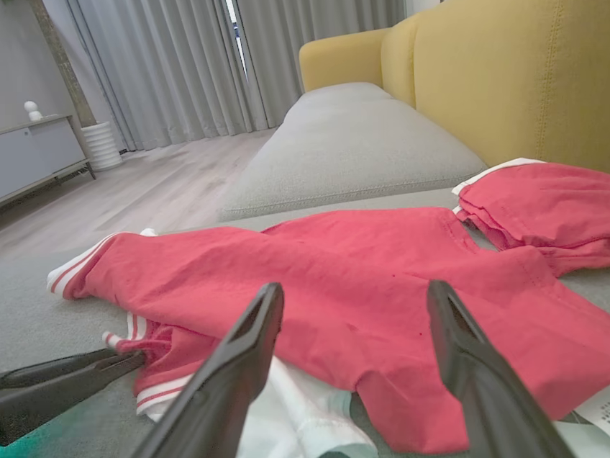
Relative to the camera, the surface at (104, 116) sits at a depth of 3.79 m.
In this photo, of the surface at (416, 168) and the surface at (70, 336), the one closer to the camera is the surface at (70, 336).
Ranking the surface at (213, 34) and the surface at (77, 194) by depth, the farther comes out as the surface at (213, 34).
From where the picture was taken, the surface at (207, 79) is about 3.68 m away.
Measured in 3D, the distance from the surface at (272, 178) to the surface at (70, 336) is 0.48 m.
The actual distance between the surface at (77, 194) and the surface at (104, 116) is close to 1.51 m.
